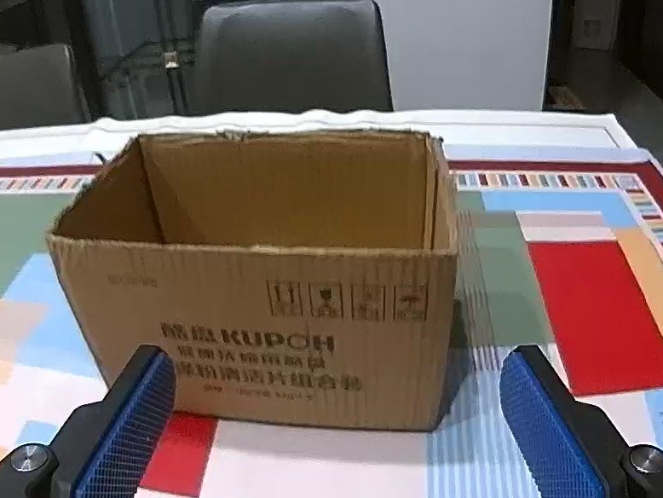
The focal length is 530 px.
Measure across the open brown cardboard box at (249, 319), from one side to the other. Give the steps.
True size: about 20.0 cm
Edges: (246, 420), (256, 136)
Apparent size = sqrt((256 - 246)^2 + (420 - 136)^2) = 284 px
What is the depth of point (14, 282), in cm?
46.9
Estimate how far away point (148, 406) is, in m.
0.098
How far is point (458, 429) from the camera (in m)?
0.324
